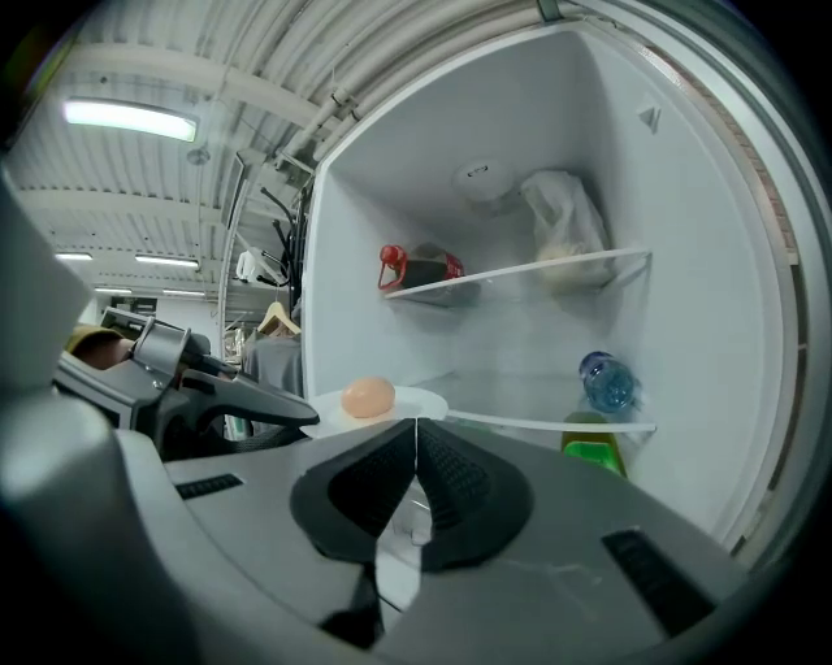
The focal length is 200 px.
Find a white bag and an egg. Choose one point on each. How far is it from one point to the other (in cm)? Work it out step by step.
White bag: pixel (567, 220), depth ≈ 25.5 cm
Egg: pixel (371, 395), depth ≈ 18.9 cm
Difference in the image plane ≈ 38.6 cm
Depth difference = 25.5 − 18.9 = 6.6 cm
Distance = √(difference in the image plane² + depth difference²) = √(38.6² + 6.6²) = 39.2 cm
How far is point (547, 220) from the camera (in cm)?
28.6
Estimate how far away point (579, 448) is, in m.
0.220
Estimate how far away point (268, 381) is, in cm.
55.9
